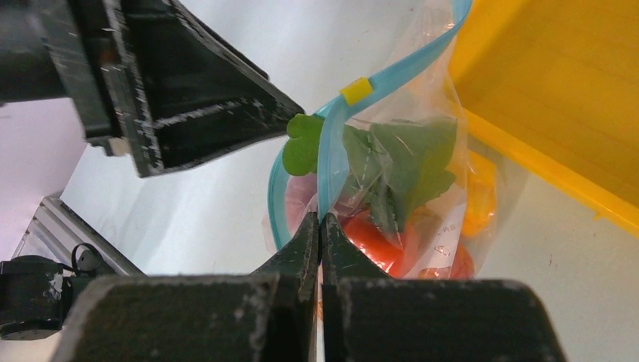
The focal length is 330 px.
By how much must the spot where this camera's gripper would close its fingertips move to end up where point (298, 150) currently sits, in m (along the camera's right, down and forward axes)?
(-0.011, -0.032, 0.003)

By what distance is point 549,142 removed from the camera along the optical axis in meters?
0.286

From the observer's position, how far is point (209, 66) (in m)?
0.141

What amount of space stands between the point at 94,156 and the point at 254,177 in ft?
1.275

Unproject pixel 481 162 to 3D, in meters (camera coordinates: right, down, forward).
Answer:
(0.147, -0.018, 0.296)

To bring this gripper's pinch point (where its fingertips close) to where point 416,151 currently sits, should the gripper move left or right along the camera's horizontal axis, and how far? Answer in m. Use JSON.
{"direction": "right", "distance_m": 0.050}

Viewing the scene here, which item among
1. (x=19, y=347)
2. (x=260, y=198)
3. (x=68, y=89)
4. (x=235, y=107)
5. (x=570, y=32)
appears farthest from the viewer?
(x=19, y=347)

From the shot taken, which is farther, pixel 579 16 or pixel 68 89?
pixel 579 16

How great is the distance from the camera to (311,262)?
0.294ft

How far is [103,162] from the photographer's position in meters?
0.586

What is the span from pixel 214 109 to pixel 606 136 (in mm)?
313

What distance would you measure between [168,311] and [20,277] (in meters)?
0.479

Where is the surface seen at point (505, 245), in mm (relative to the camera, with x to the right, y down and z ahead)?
(160, 55, 281)

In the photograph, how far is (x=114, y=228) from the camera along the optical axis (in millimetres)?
524

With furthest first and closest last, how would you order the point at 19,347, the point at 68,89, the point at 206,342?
the point at 19,347 → the point at 68,89 → the point at 206,342

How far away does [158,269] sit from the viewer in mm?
456

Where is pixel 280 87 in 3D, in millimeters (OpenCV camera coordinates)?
(-57, -131, 445)

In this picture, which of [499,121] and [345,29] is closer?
[499,121]

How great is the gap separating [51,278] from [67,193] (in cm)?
28.6

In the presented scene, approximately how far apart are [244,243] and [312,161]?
0.279 m

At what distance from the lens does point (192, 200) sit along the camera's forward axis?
462 millimetres

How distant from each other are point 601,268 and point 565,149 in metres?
0.100

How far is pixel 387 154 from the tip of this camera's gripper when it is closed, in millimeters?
48

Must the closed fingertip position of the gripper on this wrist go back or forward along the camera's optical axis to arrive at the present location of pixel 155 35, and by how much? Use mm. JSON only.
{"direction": "back", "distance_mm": 23}

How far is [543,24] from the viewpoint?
1.035ft

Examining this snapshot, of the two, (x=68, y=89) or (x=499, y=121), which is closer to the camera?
(x=68, y=89)

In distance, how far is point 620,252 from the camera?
0.812ft
